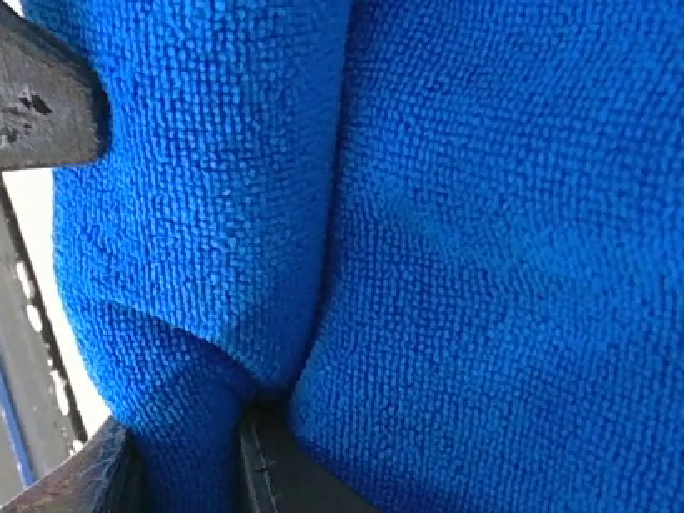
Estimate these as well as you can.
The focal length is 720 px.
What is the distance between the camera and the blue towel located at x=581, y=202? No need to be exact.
8 cm.
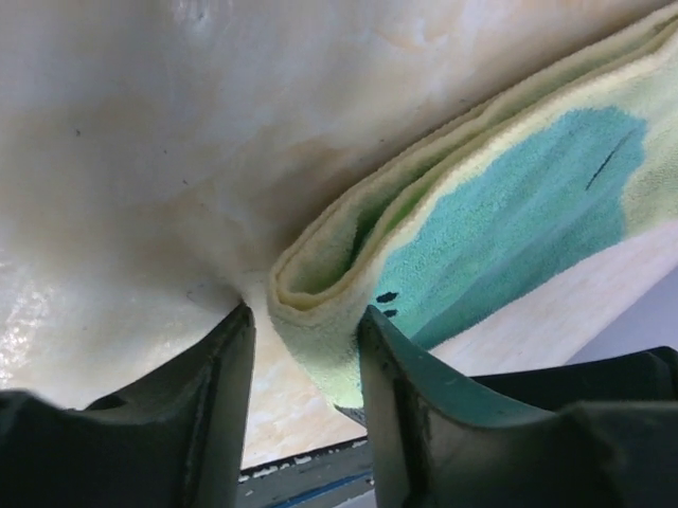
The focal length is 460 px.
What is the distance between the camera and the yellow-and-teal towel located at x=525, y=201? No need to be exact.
17 cm.
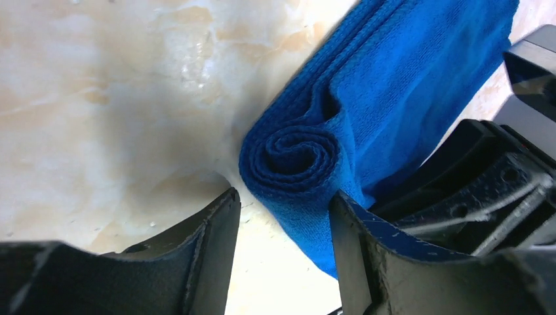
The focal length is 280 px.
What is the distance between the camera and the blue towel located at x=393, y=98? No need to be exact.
18 cm.
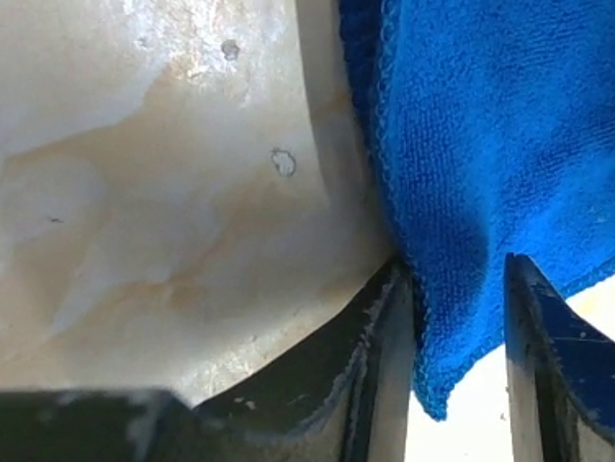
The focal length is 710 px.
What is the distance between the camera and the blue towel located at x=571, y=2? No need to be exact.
14 cm.
